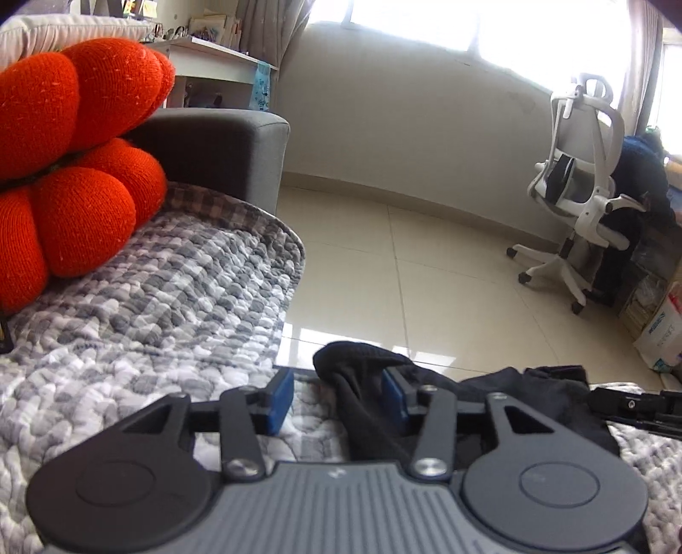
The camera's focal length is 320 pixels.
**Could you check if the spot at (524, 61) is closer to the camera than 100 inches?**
Yep.

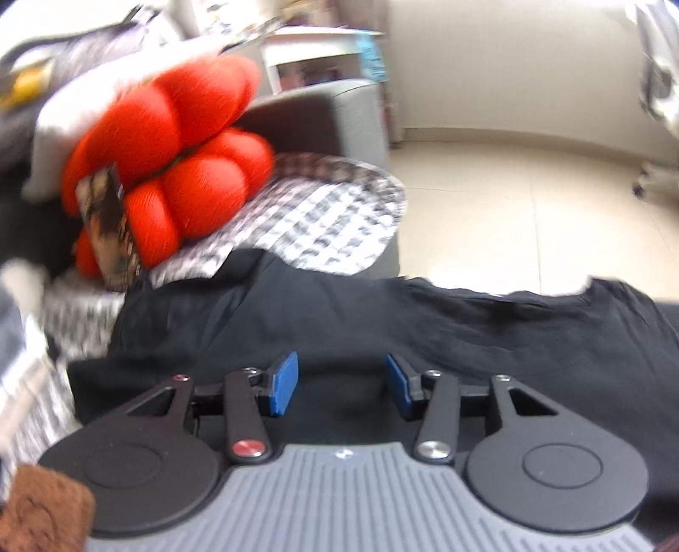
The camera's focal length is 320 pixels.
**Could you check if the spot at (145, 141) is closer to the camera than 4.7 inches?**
Nope.

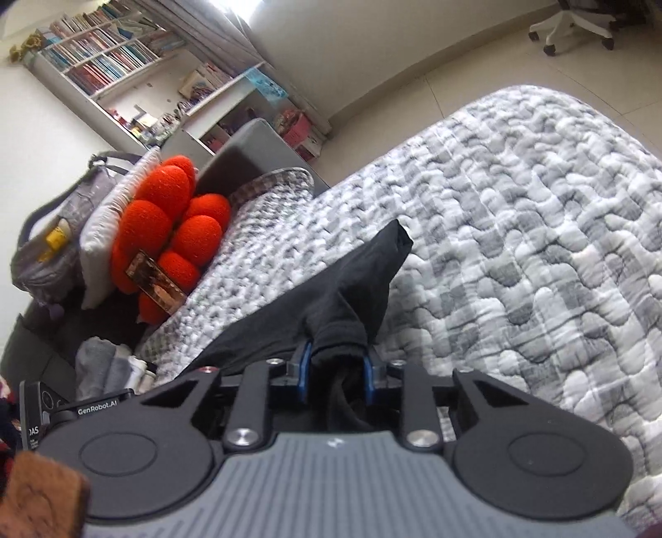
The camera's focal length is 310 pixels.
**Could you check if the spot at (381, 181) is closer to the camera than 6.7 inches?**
Nope.

